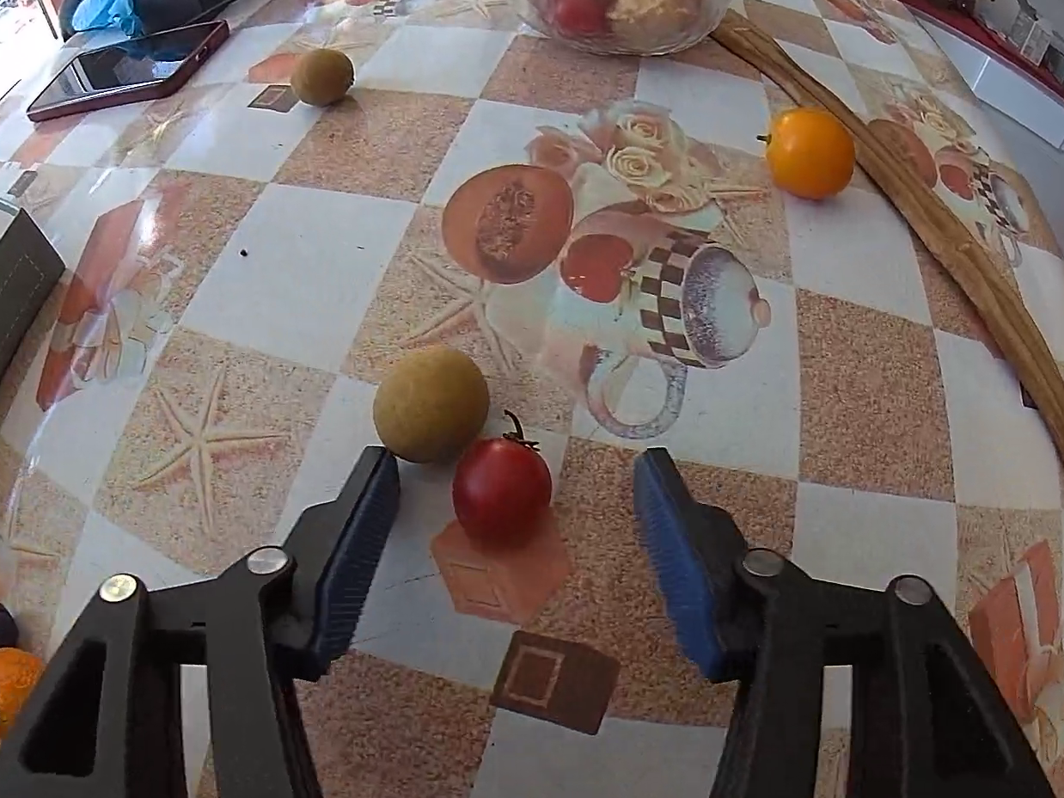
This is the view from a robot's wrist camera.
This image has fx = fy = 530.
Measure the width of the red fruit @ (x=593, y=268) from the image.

~0.7 inches

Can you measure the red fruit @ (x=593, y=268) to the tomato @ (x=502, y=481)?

~3.0 inches

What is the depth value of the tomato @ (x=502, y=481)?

~4.2 inches

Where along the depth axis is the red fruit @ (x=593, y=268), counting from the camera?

~6.2 inches

